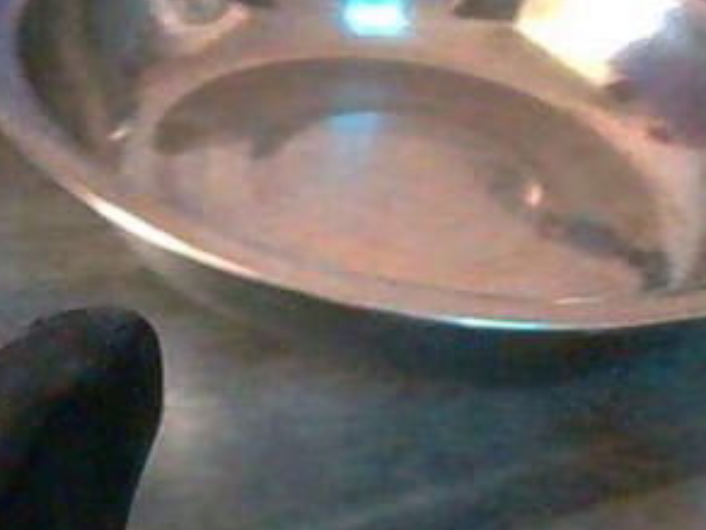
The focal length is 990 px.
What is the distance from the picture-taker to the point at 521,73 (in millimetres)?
216

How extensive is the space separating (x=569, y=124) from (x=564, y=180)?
2.0 cm

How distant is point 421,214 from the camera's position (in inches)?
7.02

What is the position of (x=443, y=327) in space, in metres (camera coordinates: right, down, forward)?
(0.011, 0.007, 0.116)

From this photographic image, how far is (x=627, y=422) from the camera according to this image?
14.3 centimetres

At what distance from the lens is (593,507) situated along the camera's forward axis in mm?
130

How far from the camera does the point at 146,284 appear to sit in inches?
6.01

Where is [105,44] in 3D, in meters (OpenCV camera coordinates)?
(-0.045, -0.040, 0.184)

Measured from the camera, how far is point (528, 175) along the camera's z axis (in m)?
0.192

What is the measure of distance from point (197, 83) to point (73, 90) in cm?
2.8

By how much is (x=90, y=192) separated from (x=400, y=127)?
0.295ft

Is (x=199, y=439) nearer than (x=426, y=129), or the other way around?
(x=199, y=439)

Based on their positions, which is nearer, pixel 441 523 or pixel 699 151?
pixel 441 523

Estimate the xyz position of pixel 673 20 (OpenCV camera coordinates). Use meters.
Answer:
(0.067, -0.051, 0.204)

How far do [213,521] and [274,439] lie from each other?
0.61 inches

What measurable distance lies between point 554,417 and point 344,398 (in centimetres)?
3.1

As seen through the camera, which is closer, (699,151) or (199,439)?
(199,439)

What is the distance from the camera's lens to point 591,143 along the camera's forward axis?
0.201 meters

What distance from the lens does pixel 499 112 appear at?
207 mm

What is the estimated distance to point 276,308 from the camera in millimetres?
127
